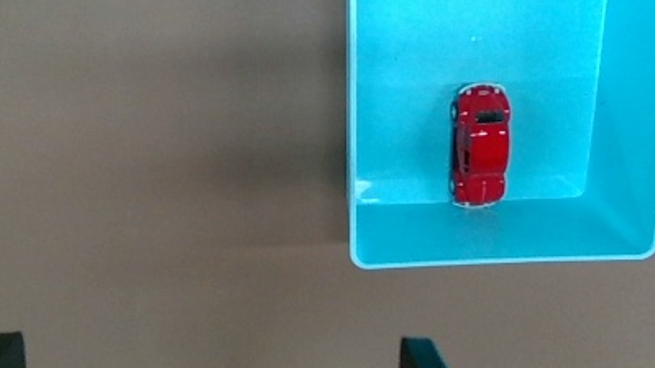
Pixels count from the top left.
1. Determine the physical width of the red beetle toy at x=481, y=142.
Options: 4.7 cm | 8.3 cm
4.7 cm
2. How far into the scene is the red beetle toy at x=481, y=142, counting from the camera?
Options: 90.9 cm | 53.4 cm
53.4 cm
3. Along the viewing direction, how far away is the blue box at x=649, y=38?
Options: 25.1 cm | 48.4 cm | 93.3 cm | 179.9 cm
48.4 cm
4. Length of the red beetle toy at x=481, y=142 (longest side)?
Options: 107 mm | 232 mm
107 mm
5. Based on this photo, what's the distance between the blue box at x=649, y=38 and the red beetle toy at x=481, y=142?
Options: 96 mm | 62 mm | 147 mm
147 mm
